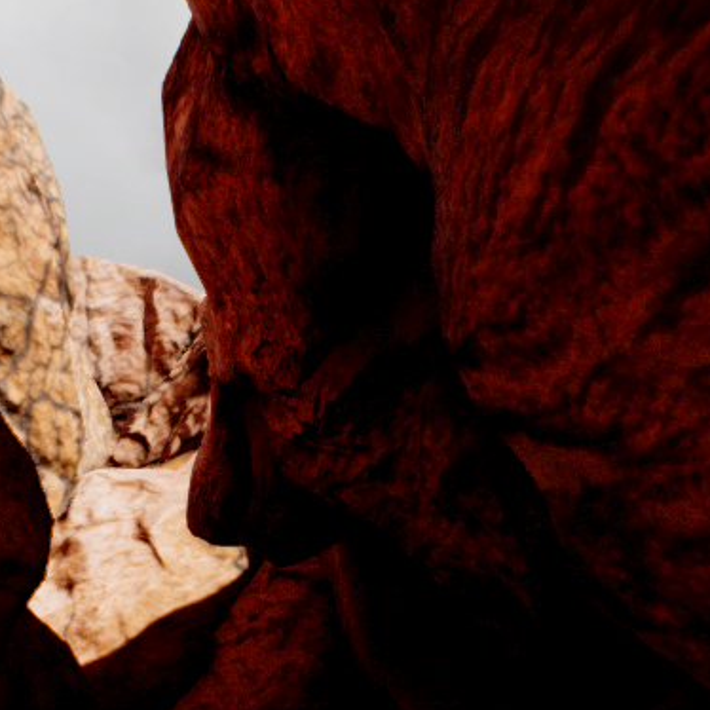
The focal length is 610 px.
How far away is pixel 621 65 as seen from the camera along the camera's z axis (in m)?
2.08

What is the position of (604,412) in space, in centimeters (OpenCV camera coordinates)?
(96, 25, 255)

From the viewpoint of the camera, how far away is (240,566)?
20.0 m

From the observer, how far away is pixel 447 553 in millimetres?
6327

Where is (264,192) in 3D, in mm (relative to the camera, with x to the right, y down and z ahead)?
(-797, -1330, 5323)

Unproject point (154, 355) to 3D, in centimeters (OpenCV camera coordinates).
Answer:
(-1251, 14, 3663)

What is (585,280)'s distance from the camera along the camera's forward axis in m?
2.46

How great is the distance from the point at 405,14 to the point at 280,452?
25.0 feet

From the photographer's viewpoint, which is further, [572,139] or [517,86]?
[517,86]

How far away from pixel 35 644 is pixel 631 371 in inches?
304

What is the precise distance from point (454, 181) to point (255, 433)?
318 inches

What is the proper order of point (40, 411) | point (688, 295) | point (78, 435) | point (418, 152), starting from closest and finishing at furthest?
point (688, 295), point (418, 152), point (40, 411), point (78, 435)

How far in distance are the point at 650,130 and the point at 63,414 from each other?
22331 mm

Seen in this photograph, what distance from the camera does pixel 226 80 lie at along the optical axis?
16.5 feet

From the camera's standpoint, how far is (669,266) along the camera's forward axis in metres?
2.18

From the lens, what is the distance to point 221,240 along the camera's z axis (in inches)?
252

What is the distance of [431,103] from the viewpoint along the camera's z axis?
3227mm

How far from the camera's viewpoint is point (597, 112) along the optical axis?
2157 mm

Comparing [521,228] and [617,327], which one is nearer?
[617,327]

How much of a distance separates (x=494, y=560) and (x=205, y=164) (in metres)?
4.23

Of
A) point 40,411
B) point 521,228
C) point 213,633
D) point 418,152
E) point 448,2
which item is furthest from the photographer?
point 40,411

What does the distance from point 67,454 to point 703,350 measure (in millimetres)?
22079

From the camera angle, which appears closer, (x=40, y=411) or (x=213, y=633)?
(x=213, y=633)
